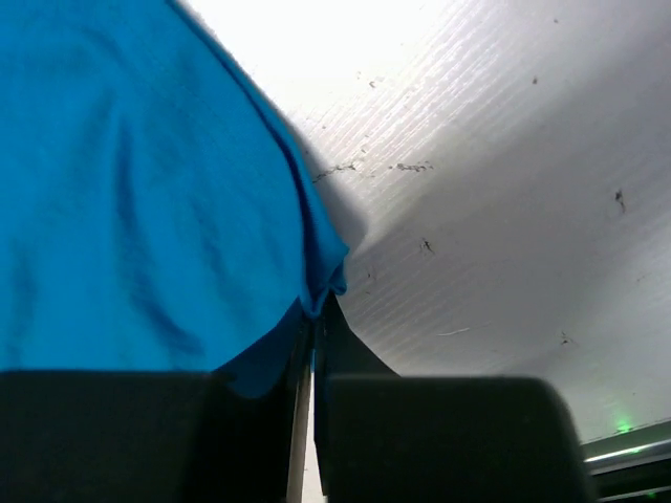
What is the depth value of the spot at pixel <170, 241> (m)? 0.145 meters
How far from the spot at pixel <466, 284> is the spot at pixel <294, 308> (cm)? 5.4 centimeters
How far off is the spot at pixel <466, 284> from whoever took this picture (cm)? 12.8 centimeters
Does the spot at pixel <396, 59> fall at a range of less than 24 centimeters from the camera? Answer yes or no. Yes
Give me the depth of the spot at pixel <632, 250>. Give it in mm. 109 millimeters
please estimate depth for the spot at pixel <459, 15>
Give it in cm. 8.9 centimeters
